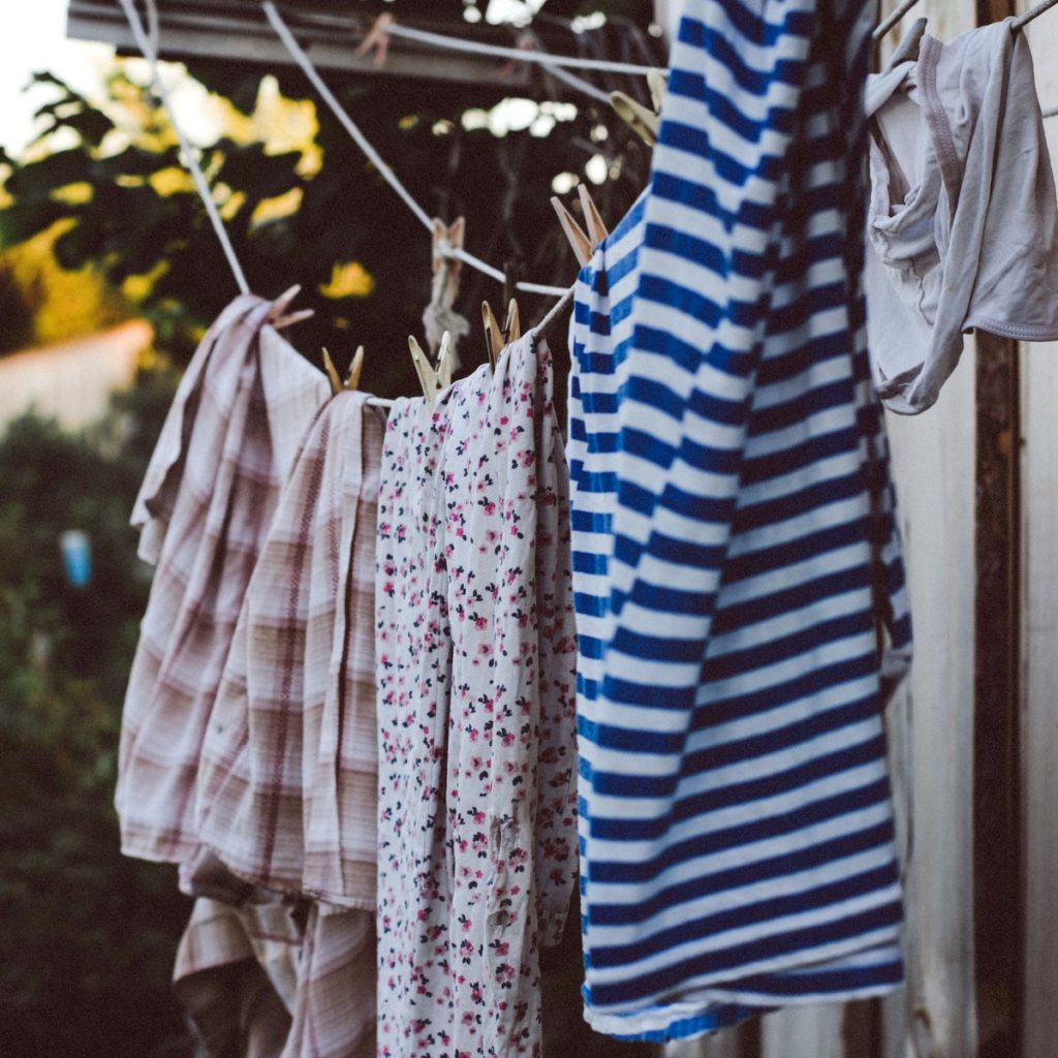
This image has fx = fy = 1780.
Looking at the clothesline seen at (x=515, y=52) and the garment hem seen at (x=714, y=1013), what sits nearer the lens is the garment hem.
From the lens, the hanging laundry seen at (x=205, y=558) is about 1.84 m away.
